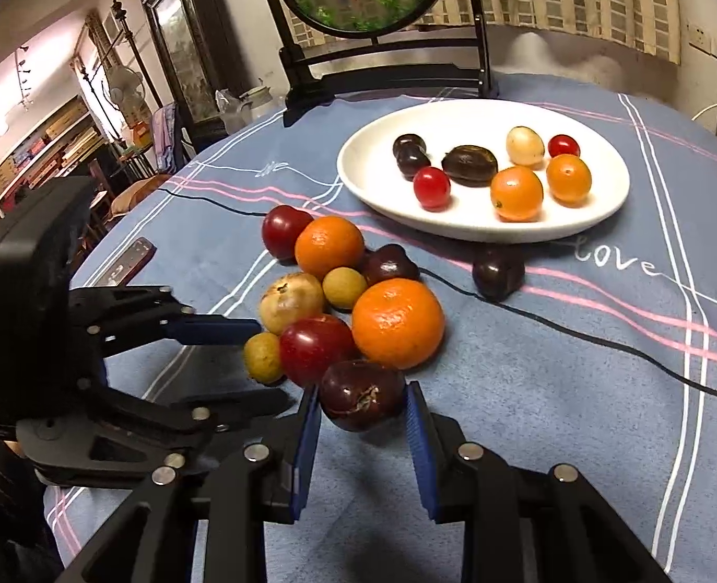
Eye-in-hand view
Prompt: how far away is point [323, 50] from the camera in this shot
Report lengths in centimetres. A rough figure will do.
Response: about 108 centimetres

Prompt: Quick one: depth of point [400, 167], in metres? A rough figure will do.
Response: about 0.26 metres

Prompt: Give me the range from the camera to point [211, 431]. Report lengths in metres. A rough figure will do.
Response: about 0.12 metres

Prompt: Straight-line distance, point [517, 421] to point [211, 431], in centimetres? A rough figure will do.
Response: about 14 centimetres

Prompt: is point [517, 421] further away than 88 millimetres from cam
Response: yes

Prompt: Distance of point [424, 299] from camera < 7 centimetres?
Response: no

